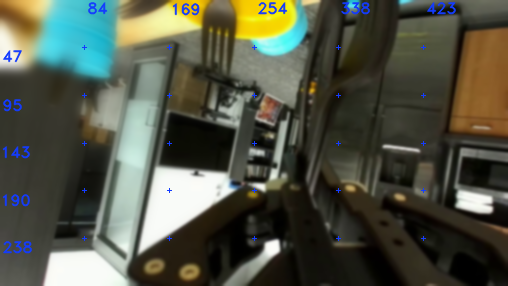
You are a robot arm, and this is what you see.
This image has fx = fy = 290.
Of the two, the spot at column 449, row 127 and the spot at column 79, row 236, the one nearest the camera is the spot at column 449, row 127.
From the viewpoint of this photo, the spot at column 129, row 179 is 3.6 meters away.
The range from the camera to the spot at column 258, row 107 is 4.7 meters.
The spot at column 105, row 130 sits 4.3 meters from the camera.
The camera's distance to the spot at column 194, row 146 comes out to 4.0 meters.
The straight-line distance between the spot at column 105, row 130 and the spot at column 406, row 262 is 4.8 meters.
